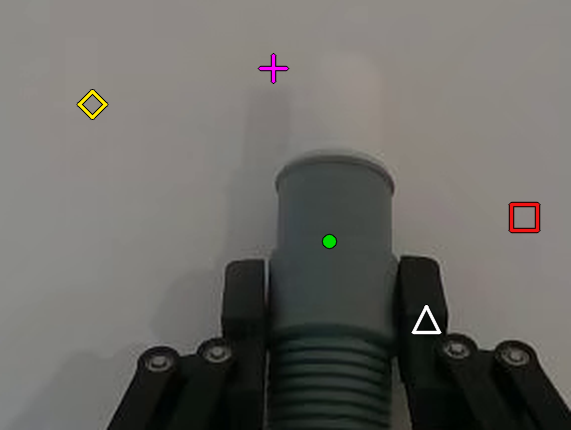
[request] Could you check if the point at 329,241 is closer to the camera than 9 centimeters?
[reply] No
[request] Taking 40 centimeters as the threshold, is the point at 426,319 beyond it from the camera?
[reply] No
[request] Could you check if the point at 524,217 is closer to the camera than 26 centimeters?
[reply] Yes
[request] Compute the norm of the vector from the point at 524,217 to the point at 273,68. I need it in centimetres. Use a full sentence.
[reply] The Euclidean distance from the point at 524,217 to the point at 273,68 measures 7.9 centimeters.
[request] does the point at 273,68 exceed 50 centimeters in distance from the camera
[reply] No
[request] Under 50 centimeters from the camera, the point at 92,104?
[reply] Yes
